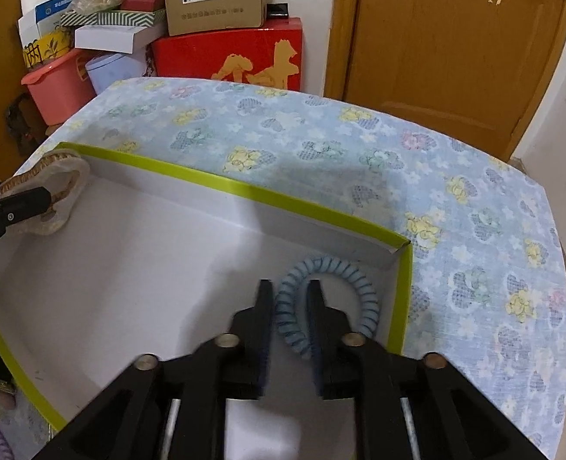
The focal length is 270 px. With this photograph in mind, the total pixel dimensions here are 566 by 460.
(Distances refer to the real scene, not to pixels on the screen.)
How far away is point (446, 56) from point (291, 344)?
0.914 metres

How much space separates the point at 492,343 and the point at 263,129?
0.233 metres

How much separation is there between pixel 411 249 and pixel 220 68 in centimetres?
67.8

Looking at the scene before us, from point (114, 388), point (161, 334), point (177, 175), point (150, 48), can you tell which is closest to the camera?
point (114, 388)

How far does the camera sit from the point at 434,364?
6.1cm

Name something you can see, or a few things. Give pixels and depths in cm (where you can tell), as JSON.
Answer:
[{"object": "green-rimmed white box", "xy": [220, 182], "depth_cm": 13.7}, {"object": "blue spiral hair tie", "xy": [327, 304]}]

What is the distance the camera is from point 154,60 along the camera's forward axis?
0.556 metres

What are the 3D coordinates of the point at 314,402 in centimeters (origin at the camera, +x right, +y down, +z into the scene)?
(1.4, 7.8, 10.2)

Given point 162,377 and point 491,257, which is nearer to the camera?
point 162,377

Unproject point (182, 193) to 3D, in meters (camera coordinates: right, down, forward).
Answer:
(-0.061, -0.022, 0.153)

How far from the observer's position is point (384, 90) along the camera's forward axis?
0.737 meters

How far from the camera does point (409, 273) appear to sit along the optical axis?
105 mm

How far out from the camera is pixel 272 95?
0.809ft

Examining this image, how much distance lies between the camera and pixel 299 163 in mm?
190

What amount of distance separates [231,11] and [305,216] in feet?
2.060

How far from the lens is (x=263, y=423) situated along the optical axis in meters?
0.097

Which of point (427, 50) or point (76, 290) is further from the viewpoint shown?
point (427, 50)

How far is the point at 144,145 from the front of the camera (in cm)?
20.6
